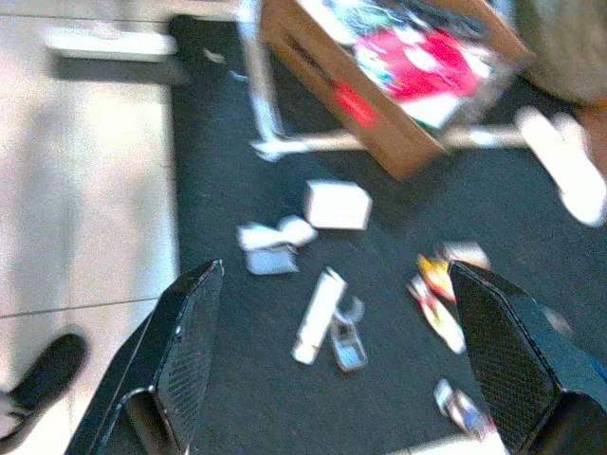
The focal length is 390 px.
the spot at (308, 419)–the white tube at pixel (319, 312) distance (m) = 0.195
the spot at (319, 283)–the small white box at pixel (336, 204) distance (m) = 0.158
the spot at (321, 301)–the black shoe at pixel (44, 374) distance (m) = 0.476
